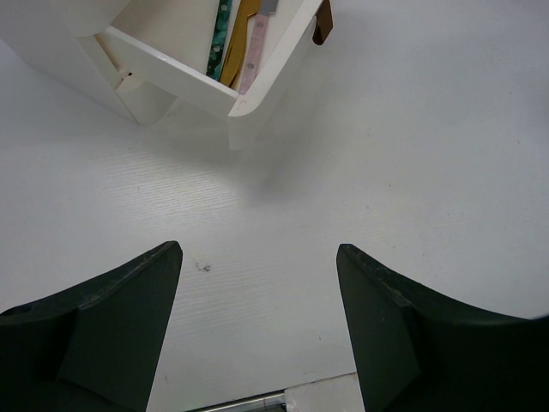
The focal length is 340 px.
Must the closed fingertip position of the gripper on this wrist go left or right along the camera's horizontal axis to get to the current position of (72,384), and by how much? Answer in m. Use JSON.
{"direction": "left", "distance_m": 0.037}

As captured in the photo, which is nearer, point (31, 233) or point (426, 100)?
point (31, 233)

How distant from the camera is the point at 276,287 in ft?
1.196

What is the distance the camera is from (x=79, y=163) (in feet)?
1.239

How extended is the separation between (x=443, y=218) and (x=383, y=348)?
1.131 ft

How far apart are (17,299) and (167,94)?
270 millimetres

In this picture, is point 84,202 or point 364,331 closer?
point 364,331

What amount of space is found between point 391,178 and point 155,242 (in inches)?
11.02

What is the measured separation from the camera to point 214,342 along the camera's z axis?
350 millimetres

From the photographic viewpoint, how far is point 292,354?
35.2 cm

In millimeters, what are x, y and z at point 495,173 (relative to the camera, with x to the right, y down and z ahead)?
(272, -46, 403)

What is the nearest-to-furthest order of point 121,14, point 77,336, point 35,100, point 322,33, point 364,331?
point 77,336 < point 364,331 < point 121,14 < point 322,33 < point 35,100

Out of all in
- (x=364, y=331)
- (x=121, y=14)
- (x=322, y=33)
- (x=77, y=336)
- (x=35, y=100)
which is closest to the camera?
(x=77, y=336)

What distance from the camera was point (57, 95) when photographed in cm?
39.1

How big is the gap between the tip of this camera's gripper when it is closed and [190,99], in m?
0.186

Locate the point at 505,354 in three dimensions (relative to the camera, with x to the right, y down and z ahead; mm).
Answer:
(34, 21, 48)

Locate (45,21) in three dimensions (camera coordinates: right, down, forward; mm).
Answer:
(-167, -140, 245)

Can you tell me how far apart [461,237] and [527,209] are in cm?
9.3

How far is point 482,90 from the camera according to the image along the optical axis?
0.423 meters

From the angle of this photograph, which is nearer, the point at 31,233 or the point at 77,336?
the point at 77,336

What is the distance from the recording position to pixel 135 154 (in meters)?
0.383

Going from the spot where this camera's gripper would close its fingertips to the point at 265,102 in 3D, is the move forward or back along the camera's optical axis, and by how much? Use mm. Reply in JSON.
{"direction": "forward", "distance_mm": 111}

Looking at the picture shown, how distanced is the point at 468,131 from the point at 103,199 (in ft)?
1.451

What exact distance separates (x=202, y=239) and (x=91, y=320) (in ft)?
0.966

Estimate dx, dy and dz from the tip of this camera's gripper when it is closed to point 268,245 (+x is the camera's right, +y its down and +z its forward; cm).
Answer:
(0.3, 2.1, 22.3)

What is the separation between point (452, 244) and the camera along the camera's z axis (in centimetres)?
38.4

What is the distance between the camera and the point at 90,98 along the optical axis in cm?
38.7
